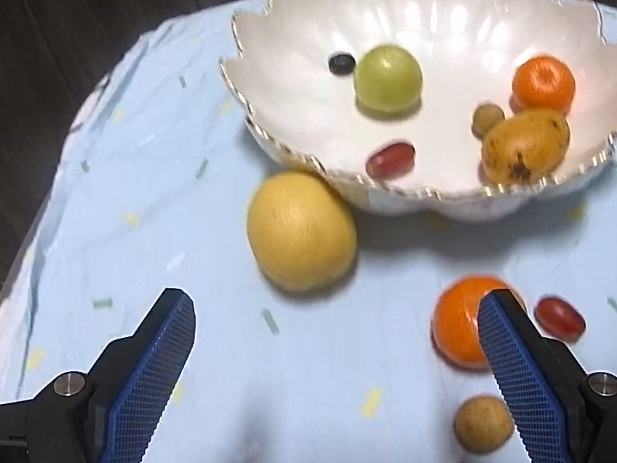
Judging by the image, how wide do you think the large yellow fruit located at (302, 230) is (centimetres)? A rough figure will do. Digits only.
5
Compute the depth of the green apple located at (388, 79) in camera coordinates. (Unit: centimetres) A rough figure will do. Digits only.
29
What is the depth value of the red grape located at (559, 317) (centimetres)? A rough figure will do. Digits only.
20
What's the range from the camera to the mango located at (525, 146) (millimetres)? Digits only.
235
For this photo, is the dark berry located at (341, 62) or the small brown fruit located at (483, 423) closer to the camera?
small brown fruit
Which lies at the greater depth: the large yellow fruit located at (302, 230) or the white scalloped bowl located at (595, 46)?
white scalloped bowl
